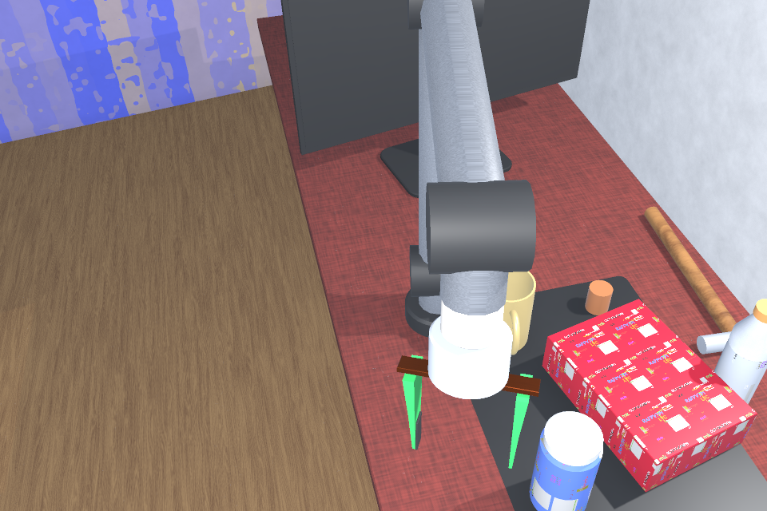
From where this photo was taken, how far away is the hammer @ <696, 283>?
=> approximately 44.9 in
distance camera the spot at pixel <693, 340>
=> approximately 42.7 in
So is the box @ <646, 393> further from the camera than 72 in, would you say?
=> no
